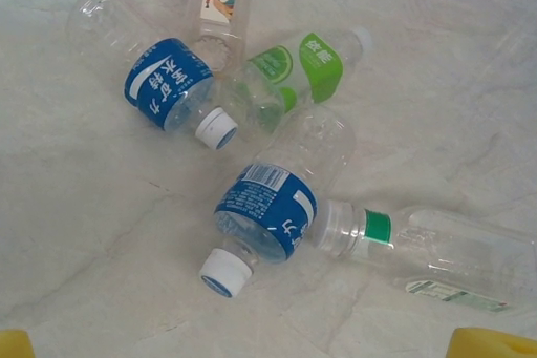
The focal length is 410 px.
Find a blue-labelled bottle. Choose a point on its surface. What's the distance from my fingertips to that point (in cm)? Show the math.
Where the fingertips would meet: at (239, 351), depth ≈ 9.3 cm
Blue-labelled bottle: at (159, 76), depth ≈ 31.5 cm
Forward = object depth - fingertip depth = 31.5 - 9.3 = 22.2 cm
Right of the fingertips ≈ -5.9 cm
Down from the fingertips ≈ -12.7 cm
Total distance = sqrt(forward^2 + right^2 + down^2) = sqrt(22.2^2 + (-5.9)^2 + (-12.7)^2) = 26.2 cm
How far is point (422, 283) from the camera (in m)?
0.303
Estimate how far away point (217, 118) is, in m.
0.327
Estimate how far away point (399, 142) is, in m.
0.396
